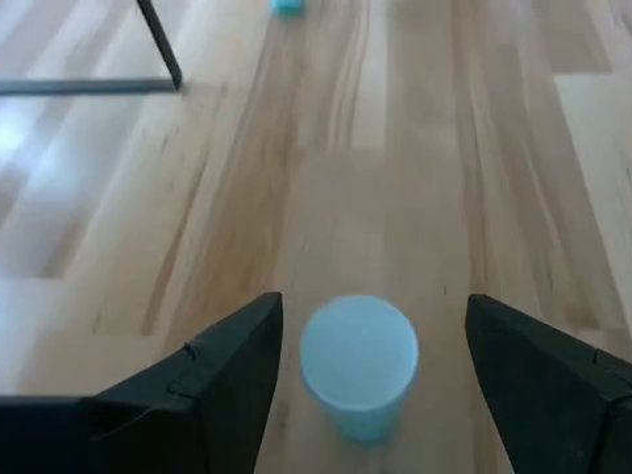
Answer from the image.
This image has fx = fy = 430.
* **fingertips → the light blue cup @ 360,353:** 1.9 centimeters
